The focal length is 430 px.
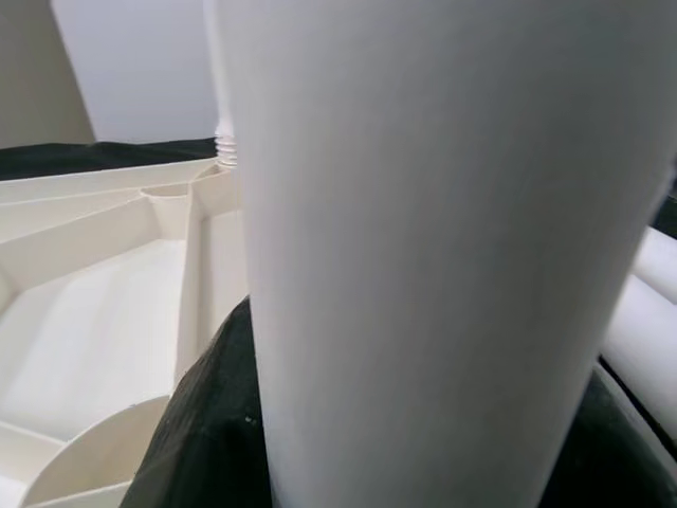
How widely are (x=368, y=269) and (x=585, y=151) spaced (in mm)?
25

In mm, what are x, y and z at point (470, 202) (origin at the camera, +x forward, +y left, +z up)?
(44, -13, 5)

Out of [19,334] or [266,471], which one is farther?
[19,334]

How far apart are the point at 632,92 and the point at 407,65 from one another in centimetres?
2.2

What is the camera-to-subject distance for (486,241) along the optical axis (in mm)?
45

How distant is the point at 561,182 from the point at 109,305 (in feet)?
0.961

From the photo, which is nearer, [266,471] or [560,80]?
[560,80]

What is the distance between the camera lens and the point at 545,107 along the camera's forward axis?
1.57 inches

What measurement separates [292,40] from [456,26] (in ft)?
0.054

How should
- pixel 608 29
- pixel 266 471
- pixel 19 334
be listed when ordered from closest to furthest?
pixel 608 29
pixel 266 471
pixel 19 334

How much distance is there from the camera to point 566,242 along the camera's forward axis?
1.84 inches

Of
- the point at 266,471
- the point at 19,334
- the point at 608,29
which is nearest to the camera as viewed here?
the point at 608,29

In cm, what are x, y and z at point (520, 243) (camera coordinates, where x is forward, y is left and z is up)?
(4.5, -1.9, 0.0)

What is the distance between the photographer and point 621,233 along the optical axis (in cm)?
5.5

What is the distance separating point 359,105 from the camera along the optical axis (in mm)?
43

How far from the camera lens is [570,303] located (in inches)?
2.05

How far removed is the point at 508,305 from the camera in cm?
4.9

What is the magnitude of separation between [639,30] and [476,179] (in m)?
0.019

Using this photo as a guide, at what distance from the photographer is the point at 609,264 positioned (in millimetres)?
60

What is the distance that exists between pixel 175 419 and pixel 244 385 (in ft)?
0.034

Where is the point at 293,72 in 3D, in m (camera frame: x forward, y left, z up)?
(0.045, 0.005, 0.018)

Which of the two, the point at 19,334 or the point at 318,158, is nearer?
the point at 318,158

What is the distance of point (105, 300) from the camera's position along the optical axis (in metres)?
0.282
